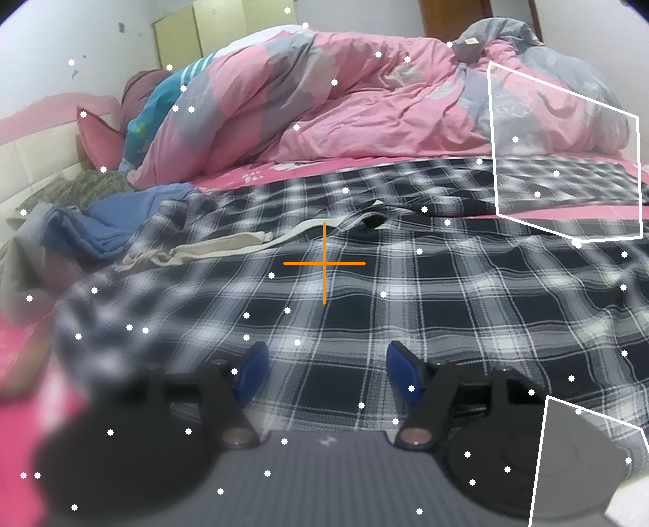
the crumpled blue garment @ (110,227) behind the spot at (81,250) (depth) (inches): 2.6
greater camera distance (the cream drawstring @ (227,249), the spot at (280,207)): spot at (280,207)
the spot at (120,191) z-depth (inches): 28.6
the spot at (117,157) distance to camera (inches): 36.9
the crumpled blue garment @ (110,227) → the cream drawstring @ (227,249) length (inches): 10.0
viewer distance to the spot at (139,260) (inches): 11.8
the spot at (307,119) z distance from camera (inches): 27.5
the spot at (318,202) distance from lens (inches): 15.9
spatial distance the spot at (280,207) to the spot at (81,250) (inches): 11.8
